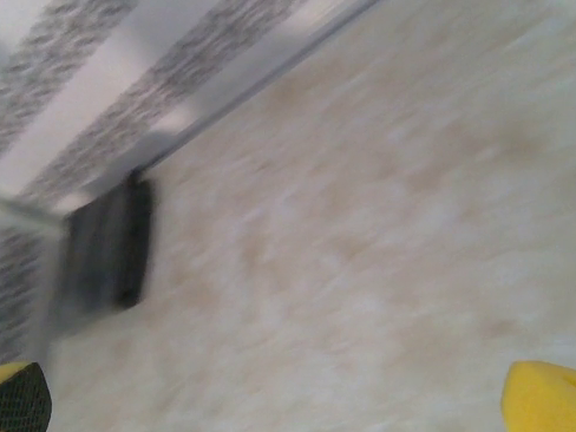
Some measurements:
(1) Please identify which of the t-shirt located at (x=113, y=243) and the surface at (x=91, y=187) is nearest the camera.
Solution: the t-shirt located at (x=113, y=243)
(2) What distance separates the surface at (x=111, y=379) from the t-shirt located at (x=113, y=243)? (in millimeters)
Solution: 186 mm
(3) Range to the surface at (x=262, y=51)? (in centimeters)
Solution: 57.3 cm
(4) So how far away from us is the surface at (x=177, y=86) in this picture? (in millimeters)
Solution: 618 mm
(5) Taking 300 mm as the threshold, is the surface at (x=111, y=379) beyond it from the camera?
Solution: yes
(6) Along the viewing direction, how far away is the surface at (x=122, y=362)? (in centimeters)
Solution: 62.1 cm
